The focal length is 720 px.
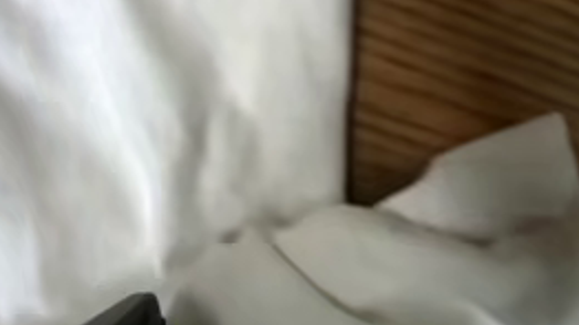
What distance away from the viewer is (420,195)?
4.65 inches

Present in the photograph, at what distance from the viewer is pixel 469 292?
0.105 metres

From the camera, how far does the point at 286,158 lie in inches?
4.89

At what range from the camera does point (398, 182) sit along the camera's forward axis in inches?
4.90

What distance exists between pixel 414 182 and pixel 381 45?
24 mm

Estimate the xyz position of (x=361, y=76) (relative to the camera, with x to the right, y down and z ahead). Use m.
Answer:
(0.012, -0.014, 0.119)

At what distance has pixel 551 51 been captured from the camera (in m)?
0.115

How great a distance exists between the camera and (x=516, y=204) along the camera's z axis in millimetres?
115

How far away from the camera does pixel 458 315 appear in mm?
106

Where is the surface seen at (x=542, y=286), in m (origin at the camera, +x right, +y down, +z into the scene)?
(0.038, 0.019, 0.106)

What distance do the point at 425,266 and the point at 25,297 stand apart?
65 millimetres

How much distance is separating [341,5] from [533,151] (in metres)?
0.041

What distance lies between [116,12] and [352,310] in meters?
0.057

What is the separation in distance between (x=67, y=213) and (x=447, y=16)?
68 mm

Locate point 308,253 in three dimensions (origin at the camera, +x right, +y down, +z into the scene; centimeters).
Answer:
(0.3, 1.3, 11.2)

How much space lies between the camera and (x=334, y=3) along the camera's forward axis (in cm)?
11.4

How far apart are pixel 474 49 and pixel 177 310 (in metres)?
0.061

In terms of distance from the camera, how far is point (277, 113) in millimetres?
122
